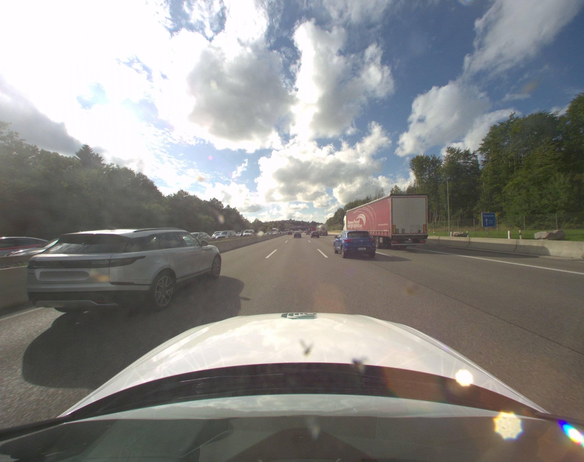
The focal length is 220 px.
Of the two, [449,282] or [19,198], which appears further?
[19,198]

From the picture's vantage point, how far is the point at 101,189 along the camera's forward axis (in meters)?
42.4

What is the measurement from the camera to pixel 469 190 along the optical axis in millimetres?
64174

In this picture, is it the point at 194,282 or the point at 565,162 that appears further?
the point at 565,162

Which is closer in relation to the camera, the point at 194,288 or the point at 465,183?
the point at 194,288

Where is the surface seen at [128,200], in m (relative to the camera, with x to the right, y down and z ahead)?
(-32.70, -5.71, 42.75)

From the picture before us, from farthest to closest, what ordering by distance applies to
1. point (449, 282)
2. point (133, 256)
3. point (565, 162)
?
point (565, 162) > point (449, 282) > point (133, 256)

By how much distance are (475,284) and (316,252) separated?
10137 millimetres

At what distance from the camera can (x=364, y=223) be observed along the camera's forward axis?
827 inches

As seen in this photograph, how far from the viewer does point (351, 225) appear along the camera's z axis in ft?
85.6

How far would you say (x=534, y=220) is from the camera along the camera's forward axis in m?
34.9

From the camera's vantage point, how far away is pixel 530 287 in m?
5.44

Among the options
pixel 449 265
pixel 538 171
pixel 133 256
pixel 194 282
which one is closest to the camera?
pixel 133 256

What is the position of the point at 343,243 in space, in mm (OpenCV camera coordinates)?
(2293, 640, 10636)

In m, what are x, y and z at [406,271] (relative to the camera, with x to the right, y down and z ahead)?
(3.98, 1.48, 7.89)

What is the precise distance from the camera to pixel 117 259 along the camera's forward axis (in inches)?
131

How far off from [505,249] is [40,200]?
50026mm

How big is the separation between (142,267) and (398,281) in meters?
6.23

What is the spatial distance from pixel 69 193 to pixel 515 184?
81.8m

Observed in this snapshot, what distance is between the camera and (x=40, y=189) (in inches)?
1160

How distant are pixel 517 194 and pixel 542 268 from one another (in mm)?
49297

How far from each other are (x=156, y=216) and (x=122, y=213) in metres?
8.01

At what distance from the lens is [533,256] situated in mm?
11252
